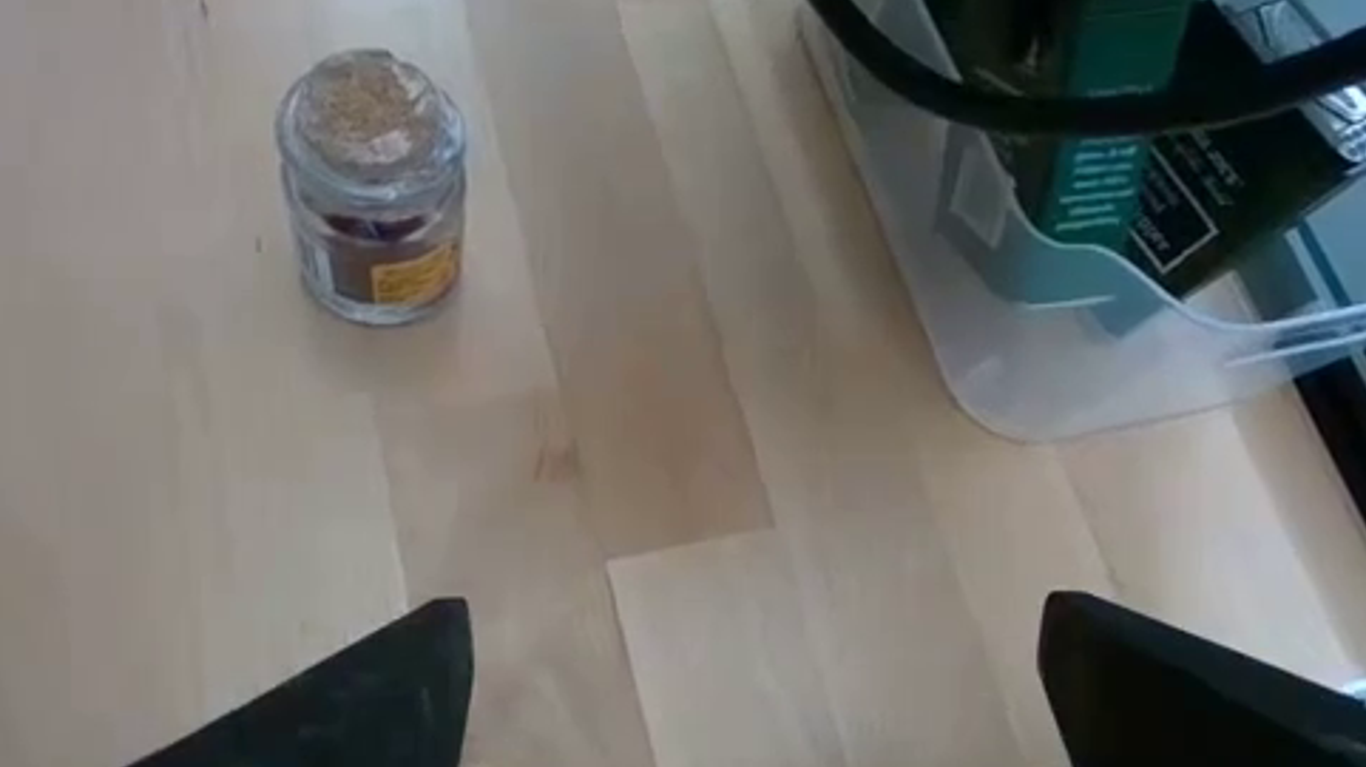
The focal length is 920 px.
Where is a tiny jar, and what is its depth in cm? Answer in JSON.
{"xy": [367, 120], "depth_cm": 19.0}
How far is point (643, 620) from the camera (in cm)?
22.7
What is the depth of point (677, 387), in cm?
25.2
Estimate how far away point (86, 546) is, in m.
0.20
